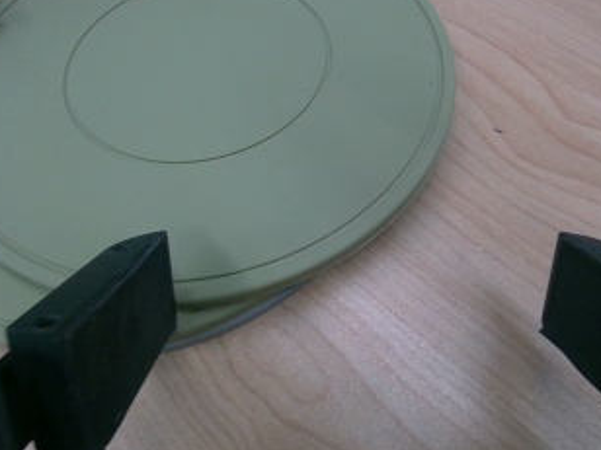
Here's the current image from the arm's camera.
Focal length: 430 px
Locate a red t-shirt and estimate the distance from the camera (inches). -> Not in the image.
Find the top plate and give the pixel. -> (192,113)
How far is the spot at (301,149) from the spot at (108,129) (inches)? Roughly is fine. -> About 2 inches.
From the camera, how far is the spot at (467,320) (inches)? Roughly is fine. -> About 4 inches.
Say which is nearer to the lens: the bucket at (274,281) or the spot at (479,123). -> Not in view.
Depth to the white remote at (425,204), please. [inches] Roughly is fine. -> Not in frame.
